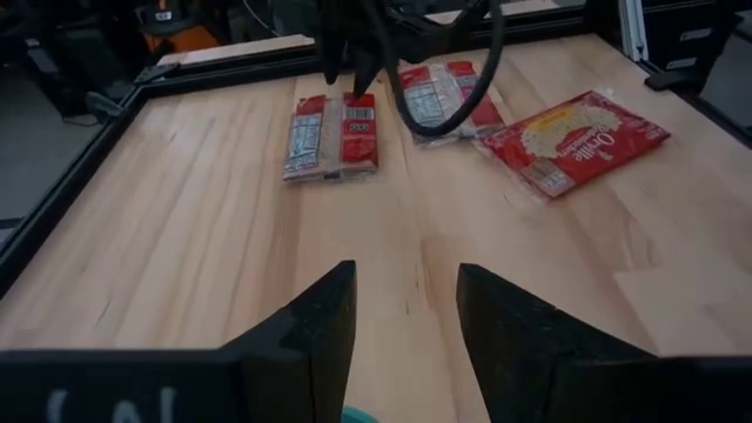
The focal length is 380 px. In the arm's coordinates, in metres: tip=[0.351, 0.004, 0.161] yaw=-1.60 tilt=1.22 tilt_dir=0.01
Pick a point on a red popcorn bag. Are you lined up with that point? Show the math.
Red popcorn bag: at (583, 136)
Going straight down, the gripper lands: below the picture
Offset right in the picture ≈ 0.185 m
Offset up in the picture ≈ 0.276 m
Picture right, in the arm's axes = (cos(yaw), sin(yaw)) = (cos(-1.60), sin(-1.60)) = (-0.029, -1.000)
Picture up, in the arm's axes = (-sin(yaw), cos(yaw)) = (1.000, -0.029)
Move = offset right × picture right + offset up × picture up = 0.185 × (-0.029, -1.000) + 0.276 × (1.000, -0.029) = (0.271, -0.193) m
Goal = tip + move = (0.351, 0.004) + (0.271, -0.193) = (0.622, -0.189) m
Distance to move = √(0.271² + (-0.193)²) = 0.333 m
Lined up (within 0.02 m)? 0.333 ≥ 0.02, so no
